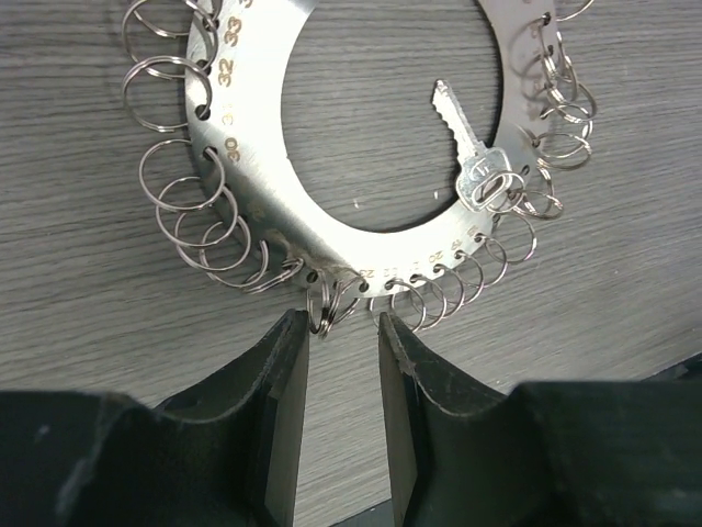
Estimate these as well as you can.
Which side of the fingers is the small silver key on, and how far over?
right by 5.6 cm
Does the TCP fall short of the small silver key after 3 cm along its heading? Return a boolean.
true
